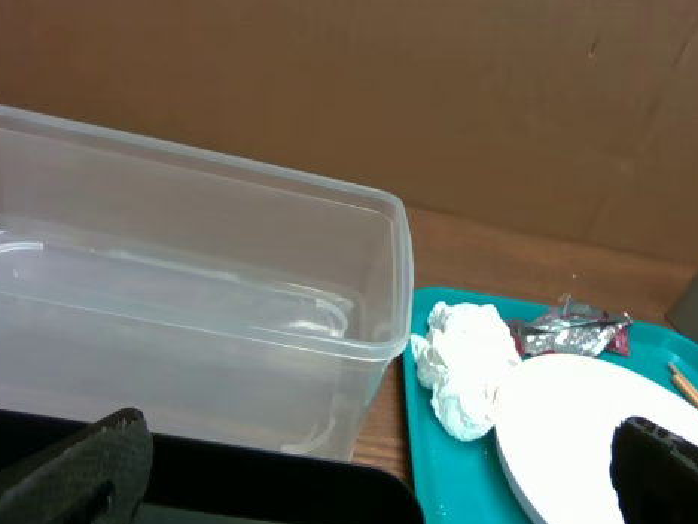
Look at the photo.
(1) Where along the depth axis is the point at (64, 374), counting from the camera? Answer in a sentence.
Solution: The point at (64, 374) appears at a camera distance of 9.2 inches.
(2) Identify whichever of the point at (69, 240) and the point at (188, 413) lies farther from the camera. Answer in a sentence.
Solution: Given the point at (69, 240) and the point at (188, 413), the farther one from the lens is the point at (69, 240).
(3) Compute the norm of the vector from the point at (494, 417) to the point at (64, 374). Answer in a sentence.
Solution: The segment joining the point at (494, 417) and the point at (64, 374) has a length of 9.5 inches.
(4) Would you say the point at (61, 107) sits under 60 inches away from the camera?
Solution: Yes.
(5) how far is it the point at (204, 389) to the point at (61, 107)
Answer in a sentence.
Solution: The 3D distance between the point at (204, 389) and the point at (61, 107) comes to 19.9 inches.
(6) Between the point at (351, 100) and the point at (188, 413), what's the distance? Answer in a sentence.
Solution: Measured point to point, the point at (351, 100) and the point at (188, 413) are 16.5 inches apart.
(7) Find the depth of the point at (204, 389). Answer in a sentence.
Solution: The point at (204, 389) has a depth from the camera of 9.1 inches.
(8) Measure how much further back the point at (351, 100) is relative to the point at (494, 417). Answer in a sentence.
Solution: In this image, the point at (351, 100) is behind the point at (494, 417) by roughly 10.0 inches.
